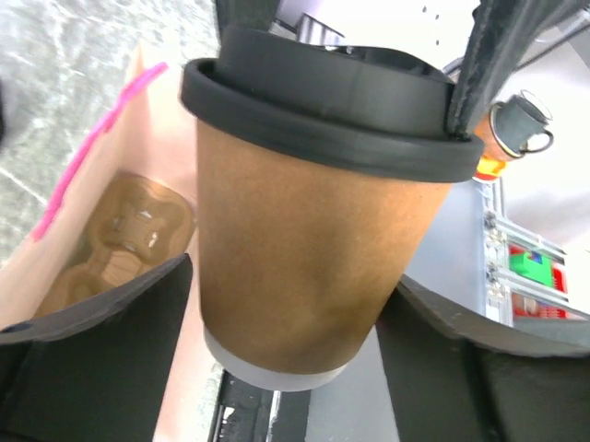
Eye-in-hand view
Relative to the gripper, how far over to the left or right is the pink-lined paper bag seen at <162, 151>? Use centimetres. 12.6 centimeters to the left
What's the depth to the pink-lined paper bag seen at <162, 151>? Use centimetres. approximately 35.4 centimeters
